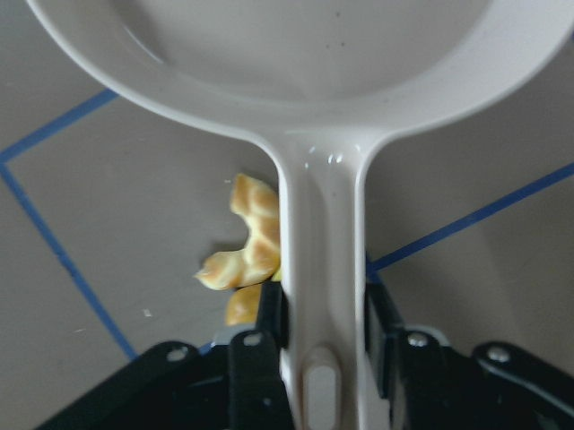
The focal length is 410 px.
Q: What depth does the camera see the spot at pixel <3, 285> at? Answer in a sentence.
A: The distance from the camera to the spot at pixel <3, 285> is 0.365 meters.
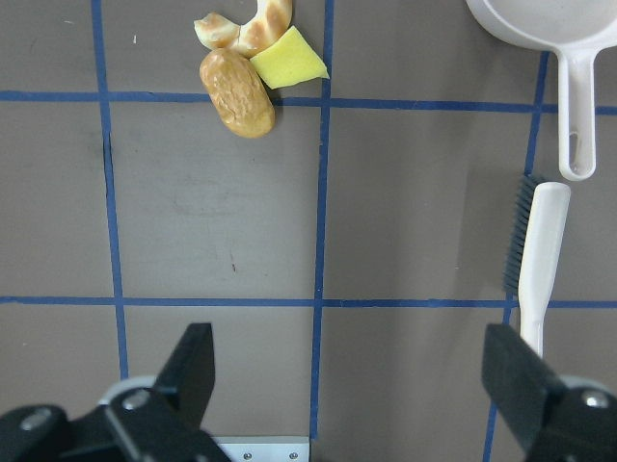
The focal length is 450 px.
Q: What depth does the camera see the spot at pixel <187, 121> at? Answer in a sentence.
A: The distance from the camera to the spot at pixel <187, 121> is 0.498 meters.
